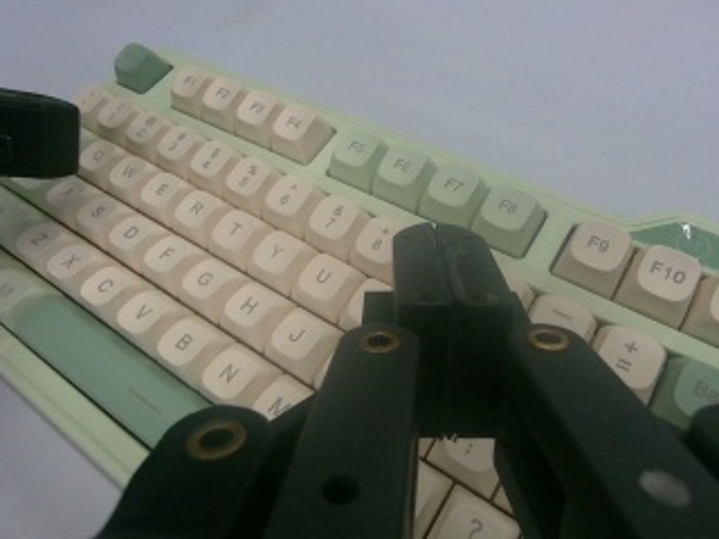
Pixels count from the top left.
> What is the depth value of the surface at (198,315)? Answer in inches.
6.2 inches
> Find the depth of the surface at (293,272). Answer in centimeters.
15.5 centimeters
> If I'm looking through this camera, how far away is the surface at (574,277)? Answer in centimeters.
13.6 centimeters
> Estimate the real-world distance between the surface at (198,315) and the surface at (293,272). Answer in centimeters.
3.3 centimeters
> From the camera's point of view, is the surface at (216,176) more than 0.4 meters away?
no
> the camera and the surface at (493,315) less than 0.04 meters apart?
no
